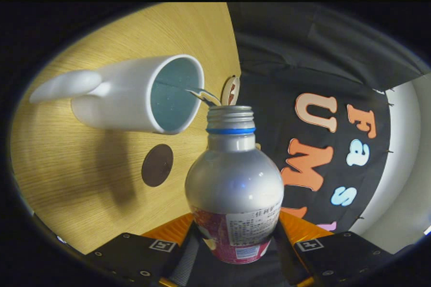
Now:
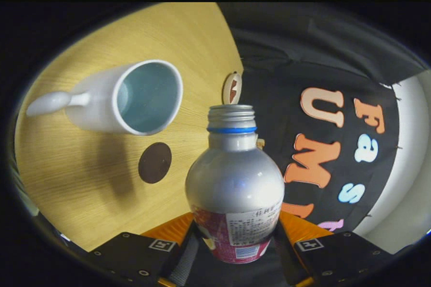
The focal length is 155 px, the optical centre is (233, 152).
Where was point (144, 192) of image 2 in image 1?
[145, 195]
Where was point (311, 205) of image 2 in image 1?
[304, 208]
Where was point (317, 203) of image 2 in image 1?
[310, 206]
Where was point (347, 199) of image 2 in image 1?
[339, 202]
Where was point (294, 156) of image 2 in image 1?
[287, 160]
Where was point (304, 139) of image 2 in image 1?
[298, 143]
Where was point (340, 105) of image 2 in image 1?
[333, 111]
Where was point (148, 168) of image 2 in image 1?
[151, 171]
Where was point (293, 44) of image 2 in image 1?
[291, 50]
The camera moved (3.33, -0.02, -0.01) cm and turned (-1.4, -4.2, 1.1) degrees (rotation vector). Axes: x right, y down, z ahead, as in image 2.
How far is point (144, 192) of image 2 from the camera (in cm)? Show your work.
Match in image 1: (145, 195)
Lens distortion: too large to triangulate
Estimated depth ~ 27.6 cm
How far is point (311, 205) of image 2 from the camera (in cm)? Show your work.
Match in image 1: (304, 208)
Lens distortion: too large to triangulate
Estimated depth ~ 81.1 cm
